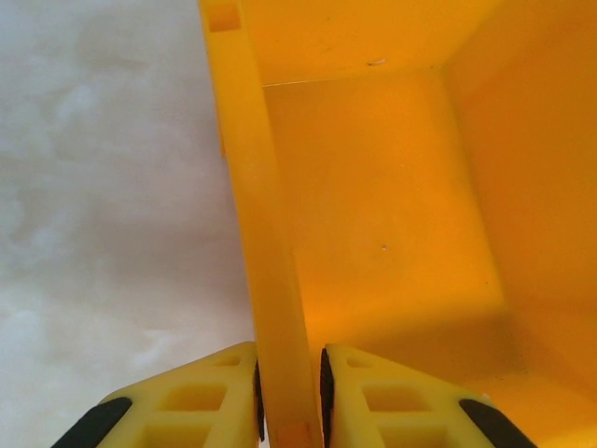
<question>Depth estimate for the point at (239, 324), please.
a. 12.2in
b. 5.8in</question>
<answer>b</answer>
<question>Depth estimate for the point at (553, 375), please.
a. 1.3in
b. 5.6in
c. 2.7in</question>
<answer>b</answer>
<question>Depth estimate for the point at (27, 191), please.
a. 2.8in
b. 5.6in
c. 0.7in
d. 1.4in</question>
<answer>b</answer>
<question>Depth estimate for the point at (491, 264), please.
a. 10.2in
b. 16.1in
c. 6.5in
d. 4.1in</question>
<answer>c</answer>
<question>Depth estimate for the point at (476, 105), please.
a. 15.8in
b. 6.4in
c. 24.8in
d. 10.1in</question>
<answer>b</answer>
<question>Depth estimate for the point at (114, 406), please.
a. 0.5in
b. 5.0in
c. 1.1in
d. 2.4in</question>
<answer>d</answer>
